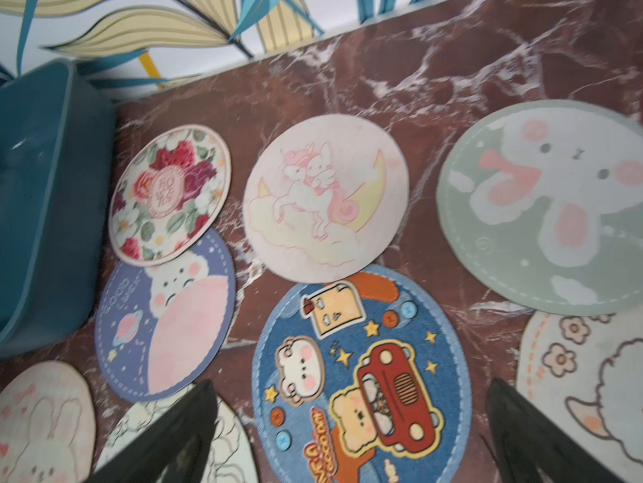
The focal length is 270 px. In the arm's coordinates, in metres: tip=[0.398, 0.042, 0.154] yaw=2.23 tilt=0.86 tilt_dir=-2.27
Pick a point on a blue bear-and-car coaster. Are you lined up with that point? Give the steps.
Blue bear-and-car coaster: pixel (362, 376)
Going straight down, the gripper lands at: (390, 369)
Error right in the image ≈ -0.023 m
Error up in the image ≈ -0.006 m
Image right, in the arm's axes = (cos(yaw), sin(yaw)) = (cos(2.23), sin(2.23)) = (-0.612, 0.790)
Image up, in the arm's axes = (-sin(yaw), cos(yaw)) = (-0.790, -0.612)
Move = error right × image right + error up × image up = -0.023 × (-0.612, 0.790) + (-0.006) × (-0.790, -0.612) = (0.019, -0.014) m
New position = tip + move = (0.398, 0.042) + (0.019, -0.014) = (0.417, 0.028) m
Distance to move = √(0.019² + (-0.014)²) = 0.024 m
Lined up (within 0.02 m)? 0.024 ≥ 0.02, so no
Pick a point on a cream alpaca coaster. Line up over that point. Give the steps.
Cream alpaca coaster: pixel (638, 376)
Going straight down, the gripper lands at: (390, 369)
Error right in the image ≈ 0.165 m
Error up in the image ≈ 0.000 m
Image right, in the arm's axes = (cos(yaw), sin(yaw)) = (cos(2.23), sin(2.23)) = (-0.612, 0.790)
Image up, in the arm's axes = (-sin(yaw), cos(yaw)) = (-0.790, -0.612)
Move = error right × image right + error up × image up = 0.165 × (-0.612, 0.790) + 0.000 × (-0.790, -0.612) = (-0.101, 0.130) m
New position = tip + move = (0.398, 0.042) + (-0.101, 0.130) = (0.297, 0.172) m
Distance to move = √((-0.101)² + 0.130²) = 0.165 m
Lined up already (within 0.02 m)? 0.165 ≥ 0.02, so no
